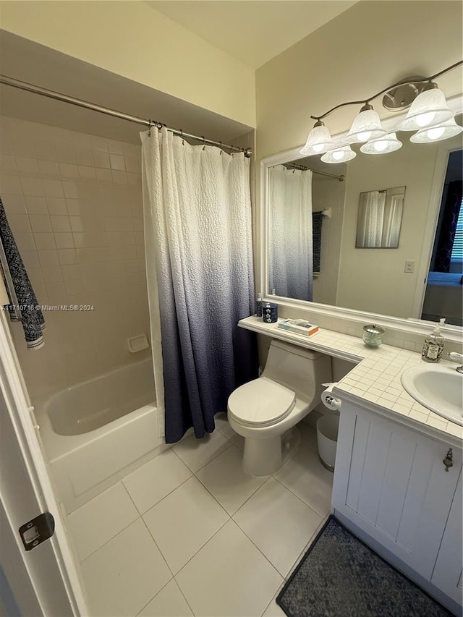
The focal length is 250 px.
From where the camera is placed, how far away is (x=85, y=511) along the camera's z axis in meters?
1.37

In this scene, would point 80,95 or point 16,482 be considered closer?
point 16,482

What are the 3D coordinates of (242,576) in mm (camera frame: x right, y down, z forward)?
(49, 1159, 1091)

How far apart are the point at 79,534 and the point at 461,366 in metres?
1.95

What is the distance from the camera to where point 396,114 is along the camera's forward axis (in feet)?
3.71

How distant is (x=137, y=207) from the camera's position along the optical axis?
209 centimetres

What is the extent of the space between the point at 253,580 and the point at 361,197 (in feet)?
6.41

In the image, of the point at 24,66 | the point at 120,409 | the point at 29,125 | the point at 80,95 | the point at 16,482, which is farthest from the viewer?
the point at 120,409

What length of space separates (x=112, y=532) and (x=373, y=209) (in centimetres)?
220

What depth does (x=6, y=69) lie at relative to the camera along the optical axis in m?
1.08

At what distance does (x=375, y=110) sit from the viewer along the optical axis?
3.86ft

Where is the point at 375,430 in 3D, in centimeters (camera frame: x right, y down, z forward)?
(56, 47, 98)

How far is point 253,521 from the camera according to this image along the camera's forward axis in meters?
1.29

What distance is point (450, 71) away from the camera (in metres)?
1.00

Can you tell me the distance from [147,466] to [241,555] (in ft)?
2.48

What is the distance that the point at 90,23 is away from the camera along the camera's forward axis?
102 centimetres

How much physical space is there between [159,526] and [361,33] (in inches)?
102

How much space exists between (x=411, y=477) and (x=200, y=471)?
1.15m

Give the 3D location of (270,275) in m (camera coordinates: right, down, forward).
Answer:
(0.29, -0.25, 1.90)

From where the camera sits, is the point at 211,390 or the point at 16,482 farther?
the point at 211,390

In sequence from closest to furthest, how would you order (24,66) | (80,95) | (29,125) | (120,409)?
(24,66)
(80,95)
(29,125)
(120,409)

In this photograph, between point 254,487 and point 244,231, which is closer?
point 254,487

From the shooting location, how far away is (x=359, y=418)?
1017 mm
